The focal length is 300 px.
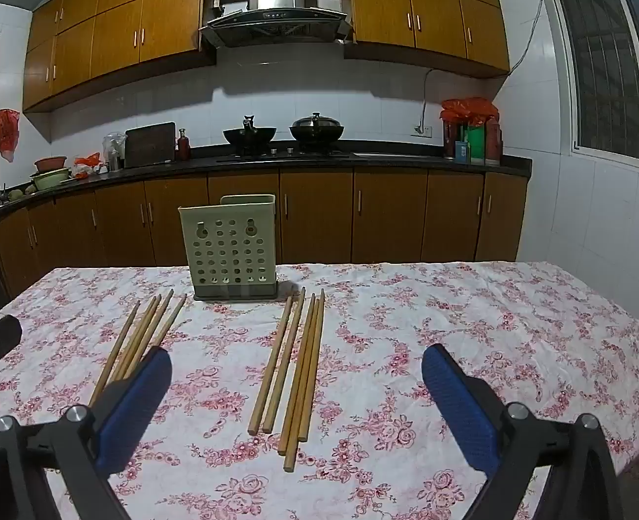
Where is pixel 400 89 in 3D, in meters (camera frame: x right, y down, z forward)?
(0.583, -1.186, 1.828)

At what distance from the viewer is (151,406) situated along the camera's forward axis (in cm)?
8.4

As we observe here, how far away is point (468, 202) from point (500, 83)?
103.6 centimetres

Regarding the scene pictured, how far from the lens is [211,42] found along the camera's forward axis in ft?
4.839

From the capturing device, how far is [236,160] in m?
1.483

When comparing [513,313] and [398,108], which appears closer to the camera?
[513,313]

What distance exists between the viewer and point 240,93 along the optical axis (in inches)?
69.67

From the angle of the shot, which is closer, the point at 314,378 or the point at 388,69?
the point at 314,378

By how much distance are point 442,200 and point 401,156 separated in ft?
1.343

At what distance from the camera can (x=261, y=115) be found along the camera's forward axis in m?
1.836

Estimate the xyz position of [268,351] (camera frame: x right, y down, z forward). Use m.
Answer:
(-0.056, 0.102, 0.323)

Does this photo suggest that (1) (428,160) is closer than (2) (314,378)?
No

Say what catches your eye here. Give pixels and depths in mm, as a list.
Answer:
- pale green perforated utensil holder [229, 246]: 399 mm

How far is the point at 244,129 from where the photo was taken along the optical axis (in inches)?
58.23

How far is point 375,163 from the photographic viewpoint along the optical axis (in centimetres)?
147.1

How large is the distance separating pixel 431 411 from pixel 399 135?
2.035 metres

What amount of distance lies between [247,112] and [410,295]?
1825 mm

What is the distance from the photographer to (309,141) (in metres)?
1.627
